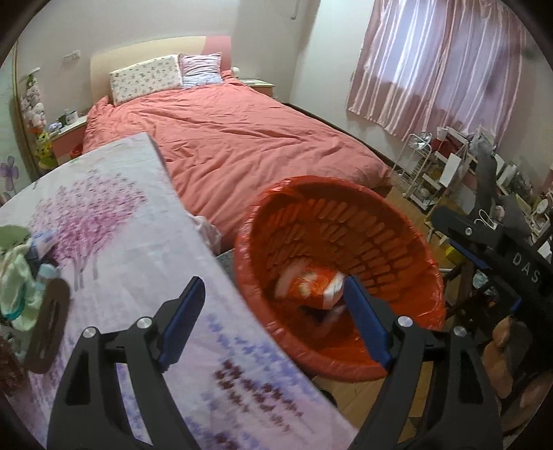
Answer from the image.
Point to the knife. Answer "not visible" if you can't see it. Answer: not visible
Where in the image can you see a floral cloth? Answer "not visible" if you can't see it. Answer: (103, 242)
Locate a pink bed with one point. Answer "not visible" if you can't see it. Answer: (242, 137)
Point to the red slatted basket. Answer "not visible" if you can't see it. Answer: (345, 188)
